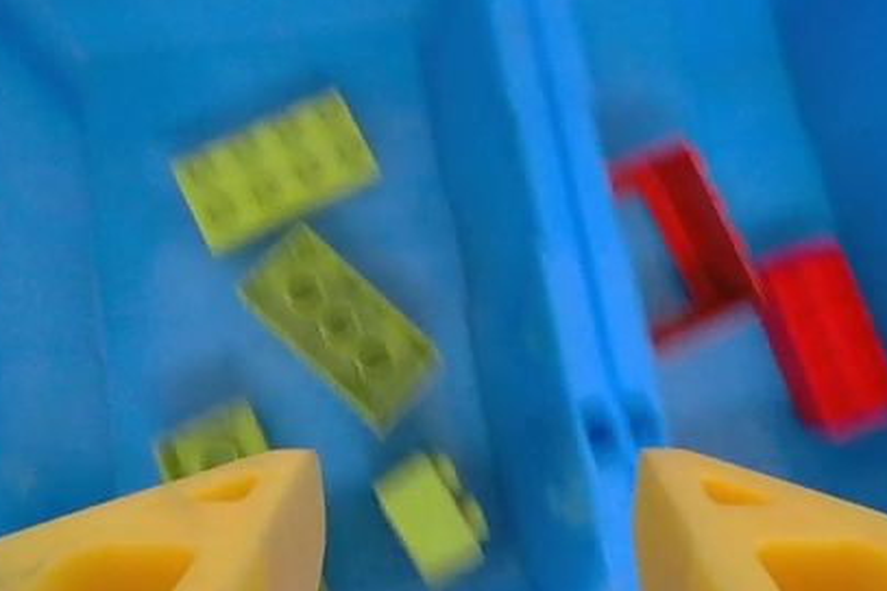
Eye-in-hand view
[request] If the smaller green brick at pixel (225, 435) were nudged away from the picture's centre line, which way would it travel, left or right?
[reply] Left
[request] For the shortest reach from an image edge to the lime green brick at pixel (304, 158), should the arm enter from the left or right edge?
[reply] Left
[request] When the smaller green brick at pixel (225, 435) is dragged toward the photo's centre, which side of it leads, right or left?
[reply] Right
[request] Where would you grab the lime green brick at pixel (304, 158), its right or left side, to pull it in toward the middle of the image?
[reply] Right
